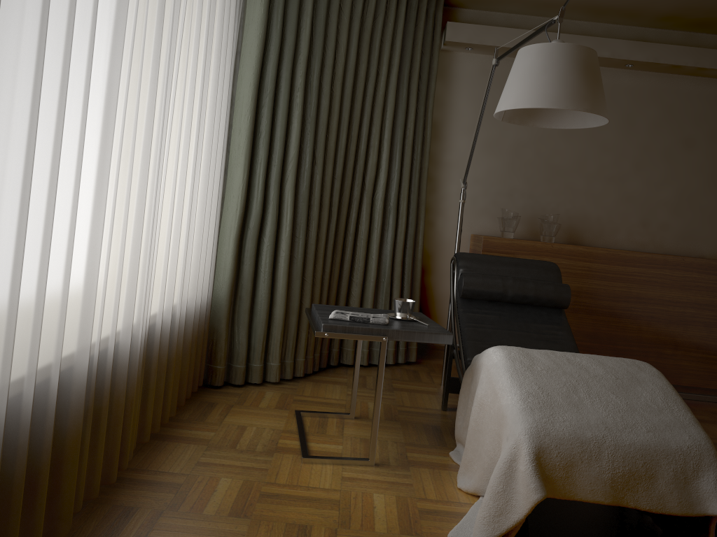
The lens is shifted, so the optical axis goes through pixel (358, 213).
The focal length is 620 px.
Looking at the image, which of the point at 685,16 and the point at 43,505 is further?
the point at 685,16

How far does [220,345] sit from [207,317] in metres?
0.19

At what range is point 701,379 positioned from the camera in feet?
12.8

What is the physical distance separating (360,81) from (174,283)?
182cm

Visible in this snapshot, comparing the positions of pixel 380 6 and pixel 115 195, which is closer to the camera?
pixel 115 195

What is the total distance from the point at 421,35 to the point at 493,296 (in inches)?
71.5

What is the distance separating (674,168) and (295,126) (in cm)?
278

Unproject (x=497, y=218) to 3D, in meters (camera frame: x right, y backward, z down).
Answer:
(0.91, -4.06, 0.04)

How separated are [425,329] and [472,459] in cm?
50

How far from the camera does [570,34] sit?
13.5 feet

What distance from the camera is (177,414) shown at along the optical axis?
8.81 feet

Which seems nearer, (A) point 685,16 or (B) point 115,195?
(B) point 115,195

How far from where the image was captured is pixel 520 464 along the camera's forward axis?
181 centimetres

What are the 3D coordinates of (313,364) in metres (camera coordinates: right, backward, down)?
(-0.26, -3.58, 0.88)

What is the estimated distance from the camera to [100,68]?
1.59 meters

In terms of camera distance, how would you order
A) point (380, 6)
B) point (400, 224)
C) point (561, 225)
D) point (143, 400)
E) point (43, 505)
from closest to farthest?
point (43, 505) → point (143, 400) → point (380, 6) → point (400, 224) → point (561, 225)

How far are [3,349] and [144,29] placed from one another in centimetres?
101

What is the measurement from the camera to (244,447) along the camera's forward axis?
2.39m

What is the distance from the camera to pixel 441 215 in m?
4.35

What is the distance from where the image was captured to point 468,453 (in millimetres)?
2234

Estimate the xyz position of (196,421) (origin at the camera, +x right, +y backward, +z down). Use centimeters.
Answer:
(-69, -262, 89)

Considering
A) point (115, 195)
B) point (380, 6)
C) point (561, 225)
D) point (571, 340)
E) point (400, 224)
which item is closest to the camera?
point (115, 195)

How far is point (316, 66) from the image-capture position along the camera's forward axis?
3.37 m
